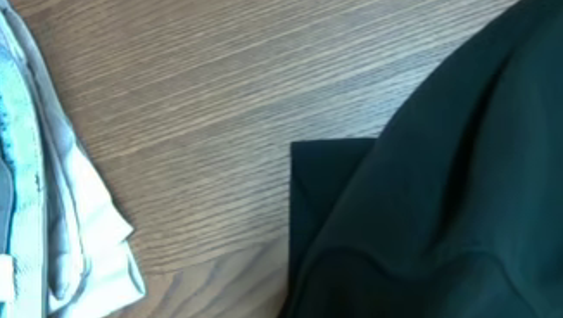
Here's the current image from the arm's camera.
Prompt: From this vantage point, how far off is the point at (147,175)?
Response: 15.8 inches

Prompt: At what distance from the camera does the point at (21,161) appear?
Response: 13.8 inches

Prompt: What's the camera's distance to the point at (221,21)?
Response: 16.3 inches

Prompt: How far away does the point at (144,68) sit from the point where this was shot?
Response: 16.4 inches

